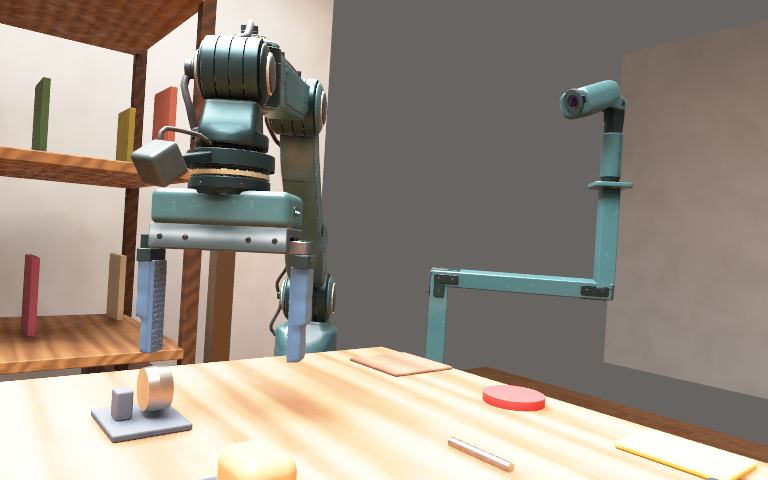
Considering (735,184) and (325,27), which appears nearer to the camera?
(325,27)

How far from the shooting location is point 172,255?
2.708 meters

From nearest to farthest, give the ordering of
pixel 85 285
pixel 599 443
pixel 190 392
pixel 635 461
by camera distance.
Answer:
1. pixel 635 461
2. pixel 599 443
3. pixel 190 392
4. pixel 85 285

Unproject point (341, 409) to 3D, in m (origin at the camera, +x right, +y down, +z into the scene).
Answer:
(-0.037, 0.148, 0.493)

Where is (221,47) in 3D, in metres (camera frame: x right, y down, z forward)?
(-0.125, -0.148, 0.434)

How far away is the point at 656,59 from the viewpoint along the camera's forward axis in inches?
225.06

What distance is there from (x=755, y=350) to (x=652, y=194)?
67.09 inches

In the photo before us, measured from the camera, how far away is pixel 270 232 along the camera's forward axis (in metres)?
0.430

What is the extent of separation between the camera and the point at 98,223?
249.9 centimetres

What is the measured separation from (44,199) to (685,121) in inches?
213.99

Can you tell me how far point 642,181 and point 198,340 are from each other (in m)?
4.773

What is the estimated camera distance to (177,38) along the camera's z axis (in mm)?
2681

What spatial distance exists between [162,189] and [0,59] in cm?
236.6

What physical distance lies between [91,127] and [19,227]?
0.515 m

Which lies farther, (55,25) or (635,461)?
(55,25)

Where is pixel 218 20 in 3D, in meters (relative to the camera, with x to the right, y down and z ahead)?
(-0.824, -1.093, 2.802)

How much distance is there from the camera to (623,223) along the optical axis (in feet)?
19.384

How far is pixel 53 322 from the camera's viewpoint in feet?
6.060

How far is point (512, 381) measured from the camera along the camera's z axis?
489.5 centimetres

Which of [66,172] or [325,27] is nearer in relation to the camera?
[66,172]

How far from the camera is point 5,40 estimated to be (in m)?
2.259

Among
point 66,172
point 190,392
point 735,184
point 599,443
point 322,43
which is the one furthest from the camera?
point 735,184

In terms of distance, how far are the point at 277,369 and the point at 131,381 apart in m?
0.149
